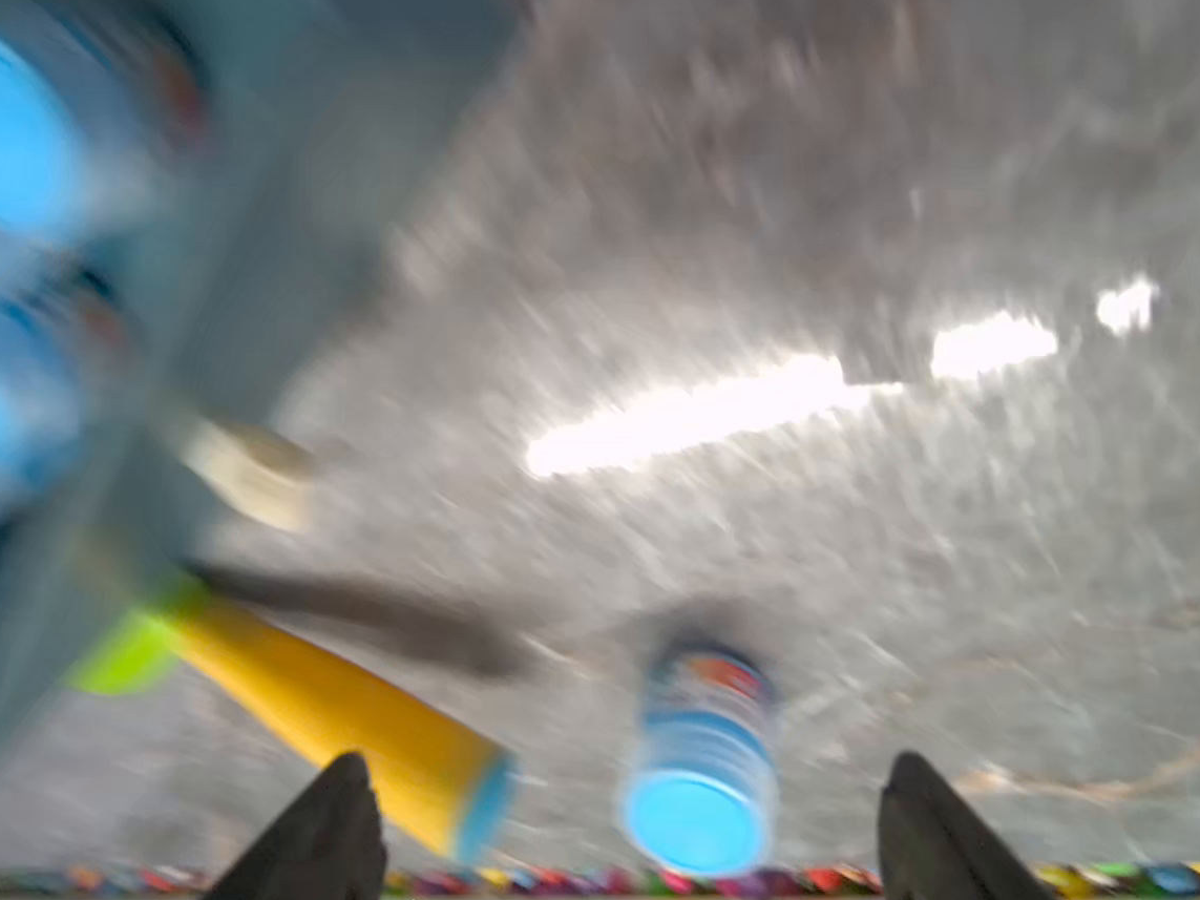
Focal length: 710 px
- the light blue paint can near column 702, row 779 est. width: 3.1 centimeters
